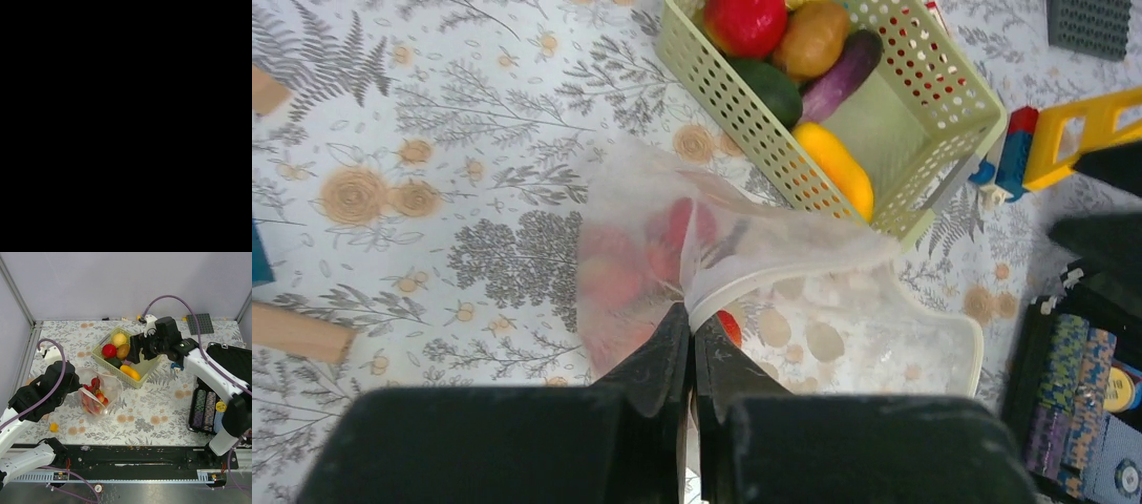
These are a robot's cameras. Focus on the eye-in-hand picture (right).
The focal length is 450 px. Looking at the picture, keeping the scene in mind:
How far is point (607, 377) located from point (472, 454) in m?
0.055

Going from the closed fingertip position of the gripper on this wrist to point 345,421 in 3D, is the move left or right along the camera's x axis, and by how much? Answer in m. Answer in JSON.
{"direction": "left", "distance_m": 0.024}

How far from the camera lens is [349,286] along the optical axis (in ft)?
1.101

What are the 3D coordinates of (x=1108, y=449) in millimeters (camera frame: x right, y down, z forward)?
(459, 215, 501)

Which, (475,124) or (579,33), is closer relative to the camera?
(475,124)

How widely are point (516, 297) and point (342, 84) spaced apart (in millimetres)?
212

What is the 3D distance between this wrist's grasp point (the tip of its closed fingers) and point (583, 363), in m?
0.256

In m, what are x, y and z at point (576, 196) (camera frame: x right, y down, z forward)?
(-0.106, -0.053, 0.392)

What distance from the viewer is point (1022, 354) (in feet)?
1.650

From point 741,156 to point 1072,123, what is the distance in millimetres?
409

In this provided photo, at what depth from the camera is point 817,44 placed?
407 millimetres

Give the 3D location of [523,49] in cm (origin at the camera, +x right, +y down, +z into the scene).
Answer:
(-15.3, -18.2, 39.2)

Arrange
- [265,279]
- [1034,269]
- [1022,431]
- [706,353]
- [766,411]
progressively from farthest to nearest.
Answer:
[1034,269] > [1022,431] > [265,279] > [706,353] > [766,411]

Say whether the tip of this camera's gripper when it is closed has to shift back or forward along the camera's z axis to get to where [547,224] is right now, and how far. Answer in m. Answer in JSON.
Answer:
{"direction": "forward", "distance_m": 0.232}

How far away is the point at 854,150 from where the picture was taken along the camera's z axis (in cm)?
47.6

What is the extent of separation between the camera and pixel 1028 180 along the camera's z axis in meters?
0.476

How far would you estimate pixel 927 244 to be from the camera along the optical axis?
1.625 ft

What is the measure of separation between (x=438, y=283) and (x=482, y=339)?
5.5cm

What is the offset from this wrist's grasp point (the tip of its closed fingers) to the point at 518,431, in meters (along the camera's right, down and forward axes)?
(-0.011, -0.006, -0.117)

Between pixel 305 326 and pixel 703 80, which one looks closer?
pixel 305 326

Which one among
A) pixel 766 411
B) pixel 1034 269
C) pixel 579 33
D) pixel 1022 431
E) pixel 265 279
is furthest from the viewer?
pixel 1034 269

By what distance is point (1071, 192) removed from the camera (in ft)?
1.869

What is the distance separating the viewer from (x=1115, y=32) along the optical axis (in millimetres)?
612

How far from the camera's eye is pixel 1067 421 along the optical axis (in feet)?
1.528

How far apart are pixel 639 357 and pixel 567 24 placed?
1.316 feet

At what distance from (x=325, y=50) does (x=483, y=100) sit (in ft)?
0.388

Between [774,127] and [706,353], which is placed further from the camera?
[774,127]
